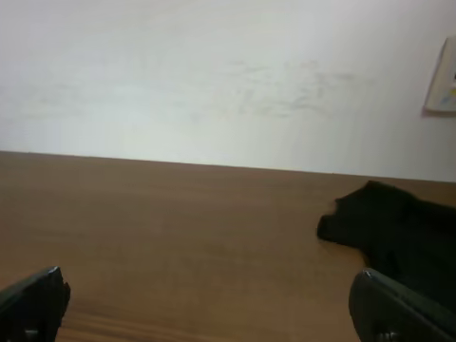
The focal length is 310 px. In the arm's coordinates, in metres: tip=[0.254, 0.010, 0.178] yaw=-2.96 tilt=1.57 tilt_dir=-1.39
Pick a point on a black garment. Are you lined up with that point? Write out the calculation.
Black garment: at (442, 248)
Where the gripper would land if lowered vertically: below the picture
Gap right in the picture ~ 0.310 m
Gap up in the picture ~ 0.252 m
Picture right, in the arm's axes = (cos(yaw), sin(yaw)) = (cos(-2.96), sin(-2.96)) = (-0.984, -0.181)
Picture up, in the arm's axes = (-sin(yaw), cos(yaw)) = (0.181, -0.984)
Move = gap right * picture right + gap up * picture up = 0.310 * (-0.984, -0.181) + 0.252 * (0.181, -0.984) = (-0.259, -0.304) m
Target = tip + move = (0.254, 0.010) + (-0.259, -0.304) = (-0.005, -0.294) m
Distance to move = sqrt((-0.259)**2 + (-0.304)**2) = 0.399 m
Lined up (within 0.02 m)? 0.399 >= 0.02, so no
